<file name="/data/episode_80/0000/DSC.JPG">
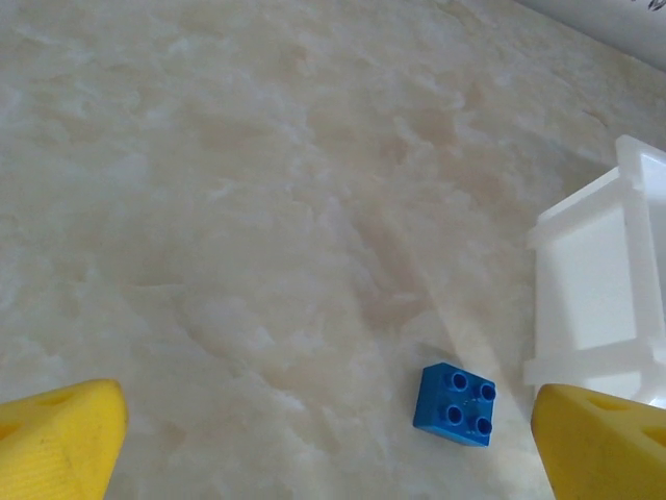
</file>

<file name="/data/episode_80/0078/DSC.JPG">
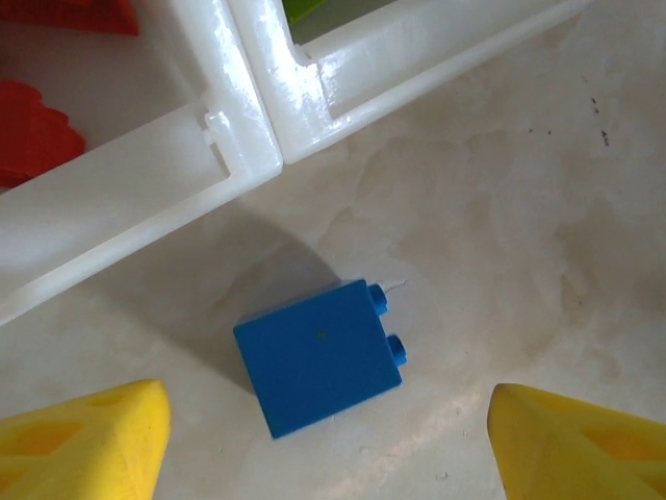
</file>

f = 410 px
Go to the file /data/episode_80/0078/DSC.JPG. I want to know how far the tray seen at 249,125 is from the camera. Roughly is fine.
Around 10 cm.
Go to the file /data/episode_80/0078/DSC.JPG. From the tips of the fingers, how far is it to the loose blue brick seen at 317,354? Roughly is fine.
Around 2 cm.
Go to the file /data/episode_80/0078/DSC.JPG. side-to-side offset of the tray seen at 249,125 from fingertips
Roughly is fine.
Left 2 cm.
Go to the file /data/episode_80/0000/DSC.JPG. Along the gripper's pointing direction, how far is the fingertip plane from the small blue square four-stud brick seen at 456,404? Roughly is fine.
Around 8 cm.
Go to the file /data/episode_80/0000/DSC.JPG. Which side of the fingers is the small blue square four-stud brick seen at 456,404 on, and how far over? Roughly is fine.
Right 6 cm.
